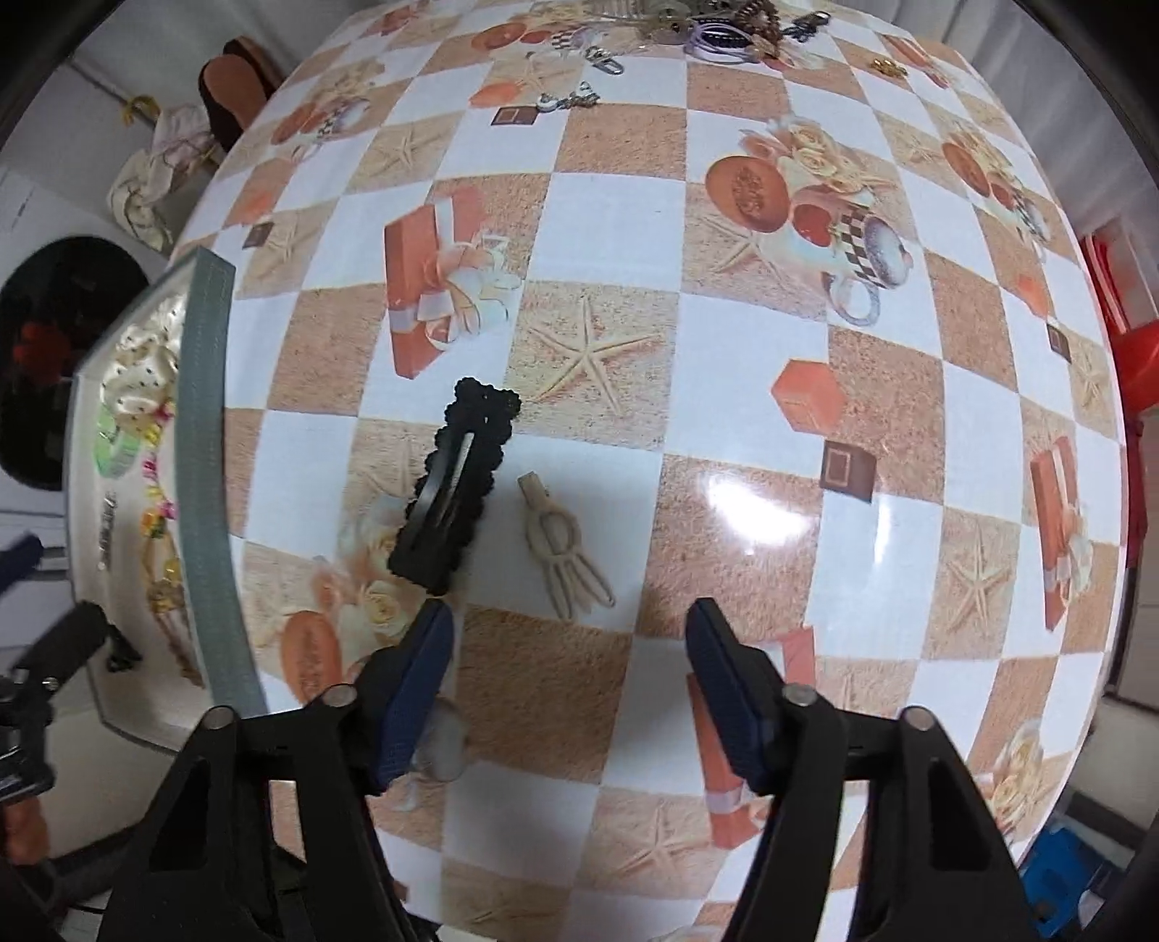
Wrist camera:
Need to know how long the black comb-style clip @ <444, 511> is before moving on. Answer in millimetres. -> 78 millimetres
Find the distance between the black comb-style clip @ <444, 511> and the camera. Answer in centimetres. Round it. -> 16 centimetres
